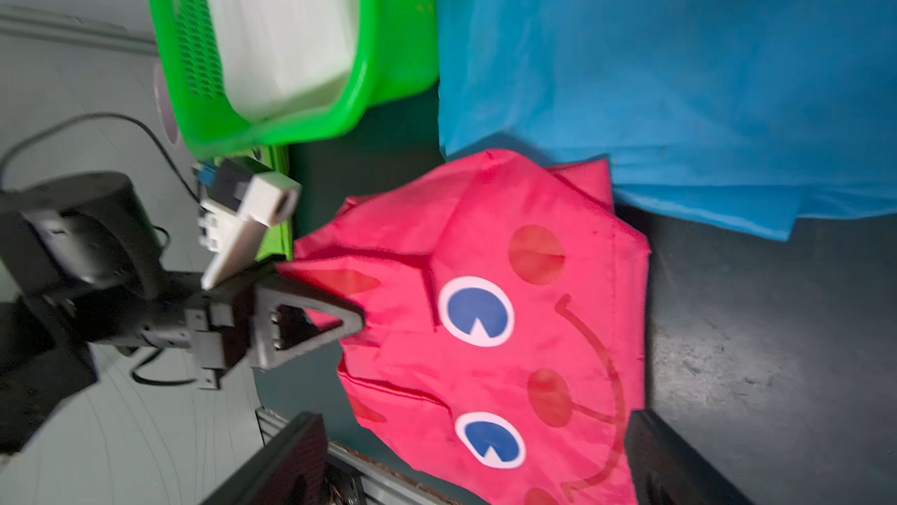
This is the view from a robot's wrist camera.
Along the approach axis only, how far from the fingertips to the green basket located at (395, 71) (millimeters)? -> Approximately 169 mm.
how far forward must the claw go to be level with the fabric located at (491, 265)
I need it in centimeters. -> Approximately 12.8 cm.
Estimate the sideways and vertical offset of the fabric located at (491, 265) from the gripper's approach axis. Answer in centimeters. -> Right: 1.8 cm and down: 2.3 cm.
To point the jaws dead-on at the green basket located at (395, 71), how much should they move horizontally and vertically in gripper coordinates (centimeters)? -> Left: 4.2 cm and up: 8.1 cm.
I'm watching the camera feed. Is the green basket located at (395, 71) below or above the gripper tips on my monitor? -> Above.
